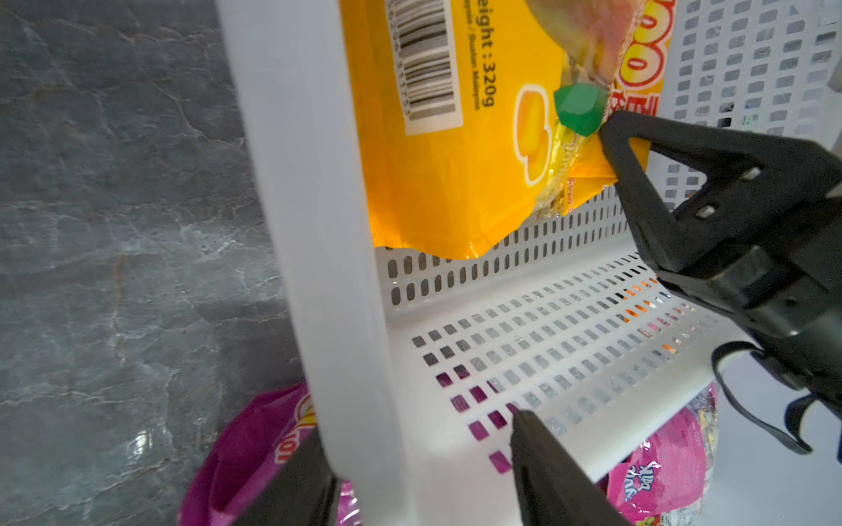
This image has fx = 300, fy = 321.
Q1. Next target the yellow candy bag at pixel 469,150: what gripper-frame move gets the fingertips there?
A1. 1.4 cm right, 7.4 cm up and 3.5 cm forward, gripper frame.

Q2. How far should I advance the hand so its fingertips are level with the purple bag at pixel 258,442?
A2. 1.9 cm.

Q3. Does the white basket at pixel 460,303 lie on the left-hand or right-hand side of the gripper?
A3. Right!

